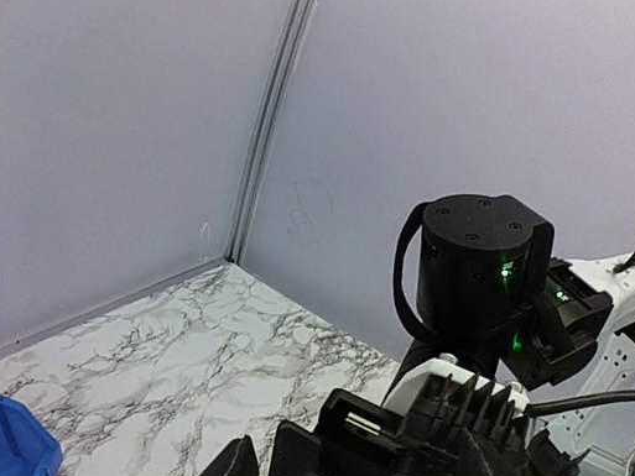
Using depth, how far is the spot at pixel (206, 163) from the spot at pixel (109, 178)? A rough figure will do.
22 cm.

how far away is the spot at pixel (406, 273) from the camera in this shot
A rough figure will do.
79 cm.

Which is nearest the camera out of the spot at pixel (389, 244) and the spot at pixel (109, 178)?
The spot at pixel (109, 178).

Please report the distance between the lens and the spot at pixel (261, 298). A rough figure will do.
86 cm.

